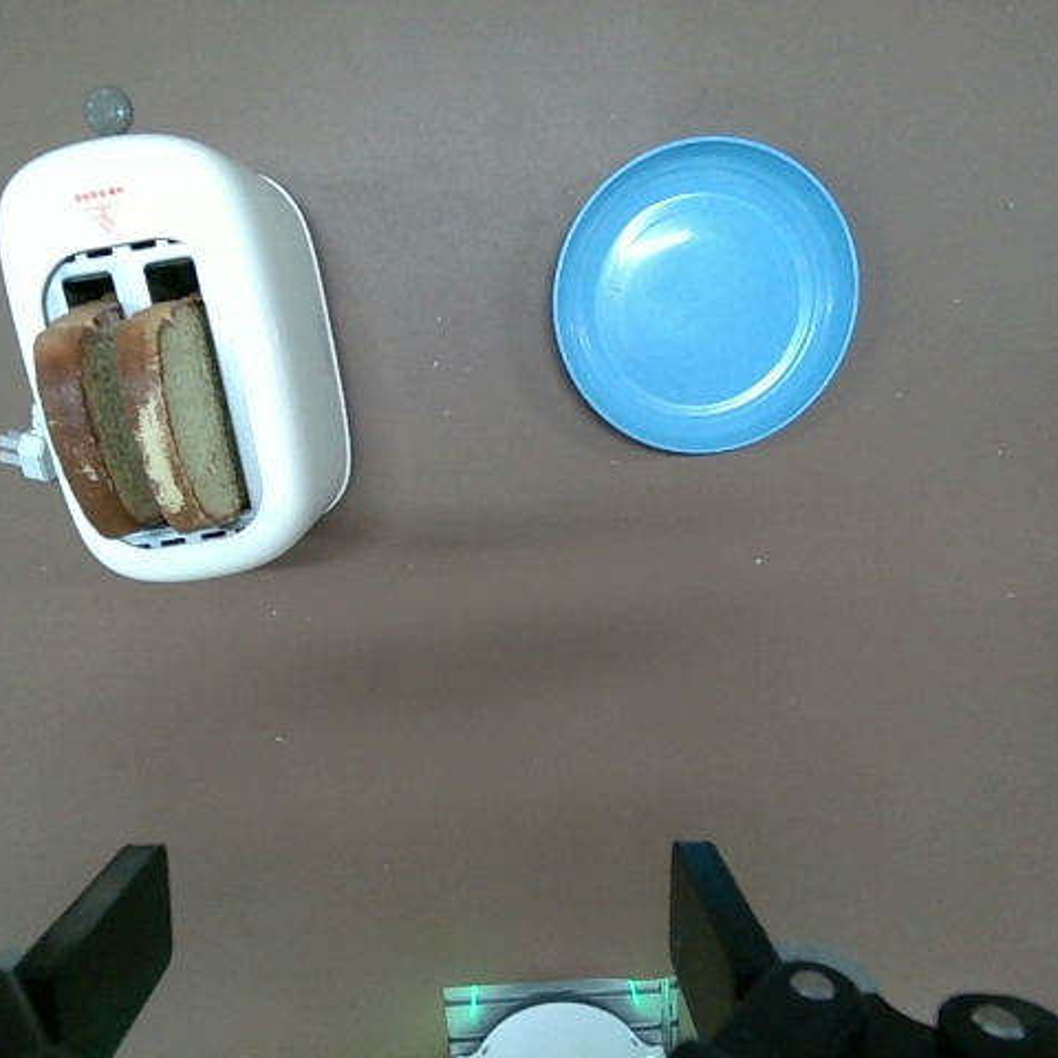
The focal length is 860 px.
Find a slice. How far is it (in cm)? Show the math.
Position in the image: (173, 391)
Opposite edges: (153, 307), (205, 528)
Size in pixels = sqrt((205 - 153)^2 + (528 - 307)^2) = 227 px
Real size ≈ 10.1 cm
Distance from the camera = focal length * real size / size in pixels = 860 * 10.1 / 227 = 38.3 cm
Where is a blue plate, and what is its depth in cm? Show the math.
Position in the image: (706, 292)
Opposite edges: (594, 407), (819, 182)
Size in pixels = sqrt((819 - 594)^2 + (407 - 182)^2) = 318 px
Real size ≈ 19.6 cm
Distance from the camera = focal length * real size / size in pixels = 860 * 19.6 / 318 = 53.0 cm
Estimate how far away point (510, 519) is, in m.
0.61
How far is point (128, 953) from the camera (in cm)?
13.3
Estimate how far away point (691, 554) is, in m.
0.61
